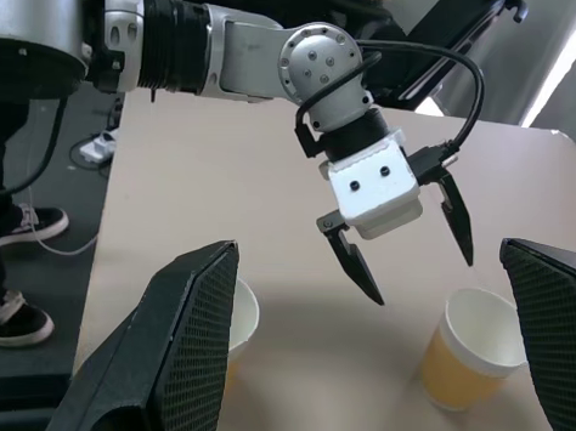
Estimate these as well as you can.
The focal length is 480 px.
the spot at pixel [412, 381] z-depth: 41 cm
relative depth the spot at pixel [473, 329] wrt the spot at pixel [178, 77]: 8 cm
lens-to-spot at pixel [429, 177] distance: 30 cm
